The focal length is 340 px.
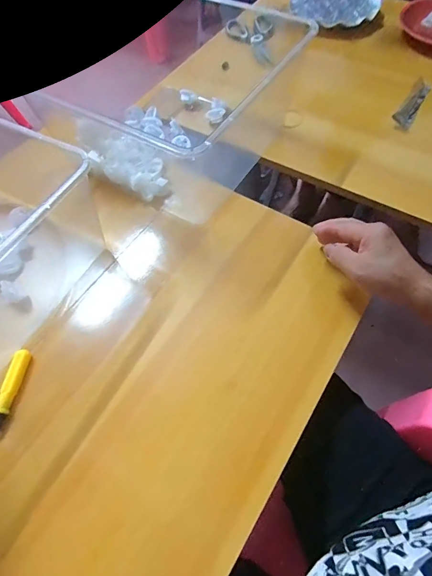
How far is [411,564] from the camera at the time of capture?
0.217m

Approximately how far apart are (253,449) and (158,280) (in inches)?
9.15

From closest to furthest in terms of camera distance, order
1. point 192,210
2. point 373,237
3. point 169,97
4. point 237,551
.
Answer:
point 237,551 < point 373,237 < point 192,210 < point 169,97

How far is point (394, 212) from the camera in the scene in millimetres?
482

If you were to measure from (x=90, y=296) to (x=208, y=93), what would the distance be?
0.441 meters

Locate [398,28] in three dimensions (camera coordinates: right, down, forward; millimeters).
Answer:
(366, -522, 692)

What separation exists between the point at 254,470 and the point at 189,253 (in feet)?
0.890

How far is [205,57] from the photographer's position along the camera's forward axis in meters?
0.689

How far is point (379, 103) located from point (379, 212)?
0.256m

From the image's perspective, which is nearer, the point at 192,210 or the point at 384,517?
the point at 384,517

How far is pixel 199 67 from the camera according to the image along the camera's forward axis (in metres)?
0.677

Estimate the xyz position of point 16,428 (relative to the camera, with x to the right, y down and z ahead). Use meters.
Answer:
(-0.208, 0.147, 0.359)

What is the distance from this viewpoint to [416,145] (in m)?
0.534

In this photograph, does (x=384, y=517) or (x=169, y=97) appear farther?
(x=169, y=97)

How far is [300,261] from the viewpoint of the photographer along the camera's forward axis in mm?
447

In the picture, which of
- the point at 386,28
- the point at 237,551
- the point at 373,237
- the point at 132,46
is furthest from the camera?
the point at 132,46

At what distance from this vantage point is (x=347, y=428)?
17.69 inches

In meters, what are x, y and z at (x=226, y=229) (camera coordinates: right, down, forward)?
(0.014, -0.082, 0.483)

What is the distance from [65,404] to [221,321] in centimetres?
19.5

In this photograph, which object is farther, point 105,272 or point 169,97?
point 169,97

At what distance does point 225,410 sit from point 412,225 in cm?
35.7

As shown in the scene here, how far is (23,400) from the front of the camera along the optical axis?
1.221 ft

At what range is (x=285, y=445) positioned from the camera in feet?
1.128
